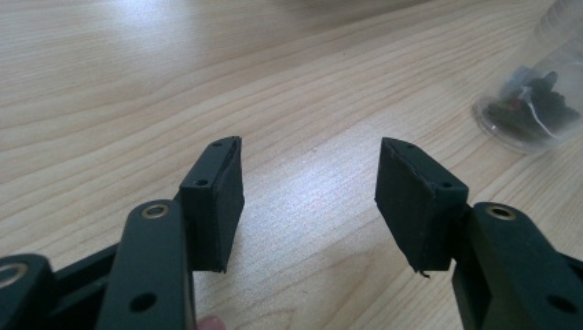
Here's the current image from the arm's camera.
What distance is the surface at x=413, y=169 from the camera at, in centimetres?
approx. 8.5 cm
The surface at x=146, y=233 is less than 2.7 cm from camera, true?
no
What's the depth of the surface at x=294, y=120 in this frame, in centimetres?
approx. 15.7 cm
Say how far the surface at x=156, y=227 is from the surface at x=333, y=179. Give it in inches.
approx. 3.5 in
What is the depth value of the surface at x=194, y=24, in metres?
approx. 0.189 m
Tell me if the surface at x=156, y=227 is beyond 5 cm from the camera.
yes
